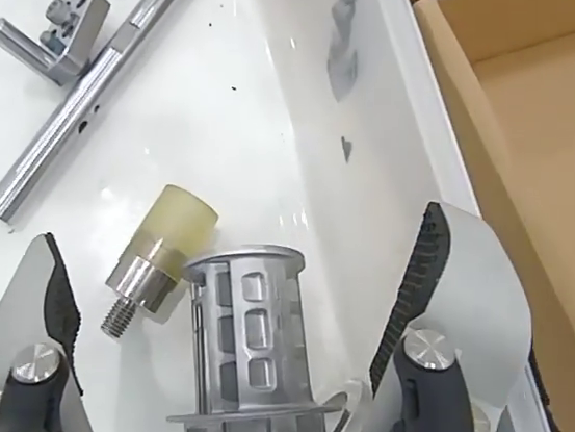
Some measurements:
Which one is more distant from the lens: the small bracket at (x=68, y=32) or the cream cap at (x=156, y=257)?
The small bracket
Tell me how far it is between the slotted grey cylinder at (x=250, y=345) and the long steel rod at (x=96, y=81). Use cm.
13.3 cm
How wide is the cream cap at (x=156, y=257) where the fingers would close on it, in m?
0.023 m
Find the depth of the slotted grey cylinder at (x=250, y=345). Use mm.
161 mm
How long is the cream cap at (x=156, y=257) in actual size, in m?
0.063 m
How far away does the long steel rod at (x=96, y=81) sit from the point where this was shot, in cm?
21.9 cm
